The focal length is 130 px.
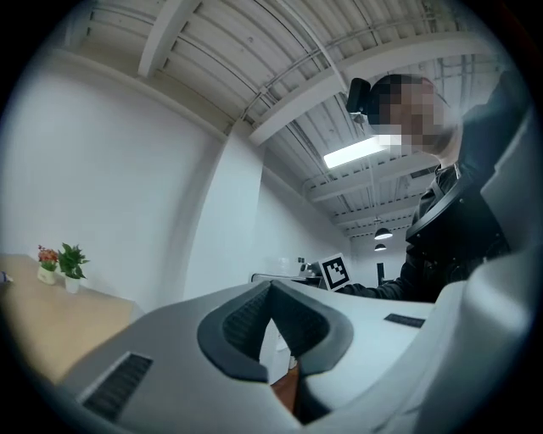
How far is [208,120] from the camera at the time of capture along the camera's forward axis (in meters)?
1.62

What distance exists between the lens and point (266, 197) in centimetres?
231.1

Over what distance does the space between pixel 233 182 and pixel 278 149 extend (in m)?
1.58

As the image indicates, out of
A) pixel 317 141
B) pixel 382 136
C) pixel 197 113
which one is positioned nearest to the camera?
pixel 382 136

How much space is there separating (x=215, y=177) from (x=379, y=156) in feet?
11.07

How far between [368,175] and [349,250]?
4.75 metres

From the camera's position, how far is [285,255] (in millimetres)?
2346

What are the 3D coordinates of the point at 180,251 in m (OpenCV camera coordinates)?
(-1.039, 0.391, 1.228)

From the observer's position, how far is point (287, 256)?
2.37m

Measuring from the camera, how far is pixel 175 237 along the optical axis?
121.8cm

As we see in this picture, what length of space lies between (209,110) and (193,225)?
6.333 ft

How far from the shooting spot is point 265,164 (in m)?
2.43

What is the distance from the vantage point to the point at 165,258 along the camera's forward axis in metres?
1.09

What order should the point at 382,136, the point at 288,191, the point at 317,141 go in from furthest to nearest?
1. the point at 288,191
2. the point at 317,141
3. the point at 382,136

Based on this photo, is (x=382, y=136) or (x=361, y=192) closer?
(x=382, y=136)

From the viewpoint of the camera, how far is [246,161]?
5.927ft

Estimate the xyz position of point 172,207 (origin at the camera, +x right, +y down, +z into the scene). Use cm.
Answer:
(-115.9, -10.8, 125.8)

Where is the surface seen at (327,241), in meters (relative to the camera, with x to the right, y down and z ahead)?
(1.770, 0.807, 3.964)

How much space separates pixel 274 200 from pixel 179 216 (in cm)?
163.6

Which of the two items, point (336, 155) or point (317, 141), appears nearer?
point (336, 155)

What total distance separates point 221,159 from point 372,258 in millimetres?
6917

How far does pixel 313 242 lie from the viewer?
10.703 ft

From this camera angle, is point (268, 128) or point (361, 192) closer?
point (268, 128)
